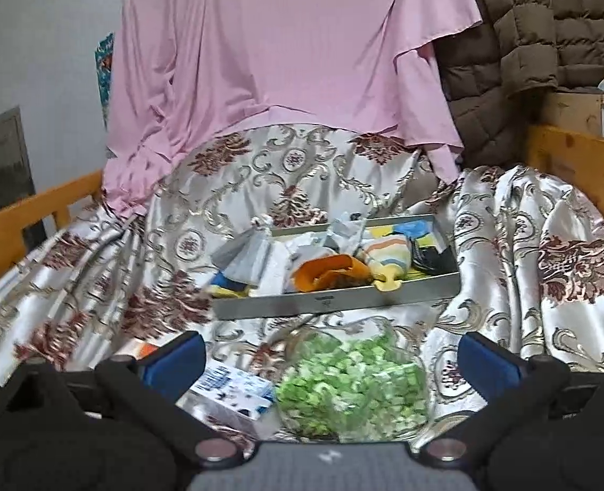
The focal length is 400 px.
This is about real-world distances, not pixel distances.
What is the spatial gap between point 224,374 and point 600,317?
381mm

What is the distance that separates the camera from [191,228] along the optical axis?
749mm

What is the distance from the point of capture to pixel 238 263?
1.895ft

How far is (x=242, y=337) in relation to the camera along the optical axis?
1.646ft

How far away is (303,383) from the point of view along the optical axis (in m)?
0.34

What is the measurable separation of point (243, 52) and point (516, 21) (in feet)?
2.61

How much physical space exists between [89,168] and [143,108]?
14.81 inches

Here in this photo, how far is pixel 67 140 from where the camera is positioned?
1.34m

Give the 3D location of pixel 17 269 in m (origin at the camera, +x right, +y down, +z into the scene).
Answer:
(-0.530, 0.046, 0.593)

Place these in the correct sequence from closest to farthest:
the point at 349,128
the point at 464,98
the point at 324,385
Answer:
1. the point at 324,385
2. the point at 464,98
3. the point at 349,128

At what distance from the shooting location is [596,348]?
268 millimetres

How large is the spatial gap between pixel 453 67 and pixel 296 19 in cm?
52.7

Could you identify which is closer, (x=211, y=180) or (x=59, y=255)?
(x=59, y=255)

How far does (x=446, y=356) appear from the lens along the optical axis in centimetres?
36.4

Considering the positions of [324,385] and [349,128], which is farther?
[349,128]

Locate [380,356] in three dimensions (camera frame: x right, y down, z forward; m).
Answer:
(0.069, 0.099, 0.338)

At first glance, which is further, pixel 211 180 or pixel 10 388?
pixel 211 180

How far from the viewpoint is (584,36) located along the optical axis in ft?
1.96

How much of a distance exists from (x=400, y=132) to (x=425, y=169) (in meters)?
0.23

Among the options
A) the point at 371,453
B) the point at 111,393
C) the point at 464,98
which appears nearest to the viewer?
the point at 371,453

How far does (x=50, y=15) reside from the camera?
116.8cm

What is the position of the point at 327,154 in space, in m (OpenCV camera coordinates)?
(0.051, -0.190, 0.810)

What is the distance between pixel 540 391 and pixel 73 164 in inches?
65.53
